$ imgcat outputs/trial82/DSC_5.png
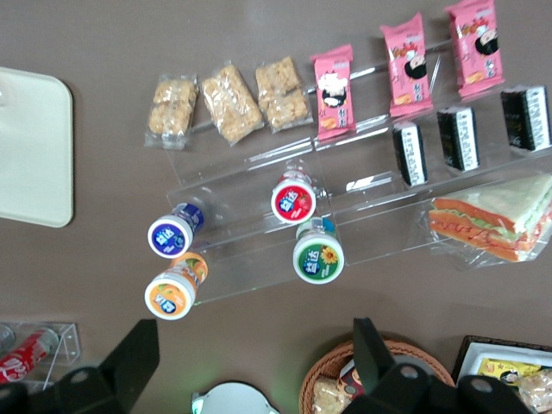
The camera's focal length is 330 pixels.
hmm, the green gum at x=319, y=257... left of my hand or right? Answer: Right.
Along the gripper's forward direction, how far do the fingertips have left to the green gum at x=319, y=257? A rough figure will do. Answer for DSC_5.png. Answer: 20 cm.
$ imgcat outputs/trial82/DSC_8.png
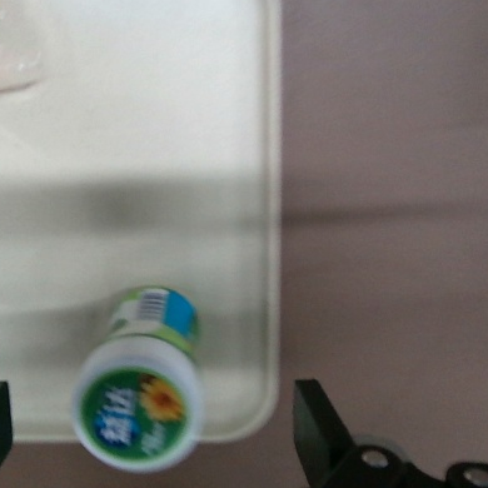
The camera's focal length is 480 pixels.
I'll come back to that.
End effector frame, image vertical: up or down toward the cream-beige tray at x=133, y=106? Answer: Up.
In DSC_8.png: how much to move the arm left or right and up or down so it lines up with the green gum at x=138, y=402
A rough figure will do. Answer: Left 1 cm, then down 3 cm.
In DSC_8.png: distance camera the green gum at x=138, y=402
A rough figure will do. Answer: 20 cm.
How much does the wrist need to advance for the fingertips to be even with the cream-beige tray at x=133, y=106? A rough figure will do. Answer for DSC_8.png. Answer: 11 cm.
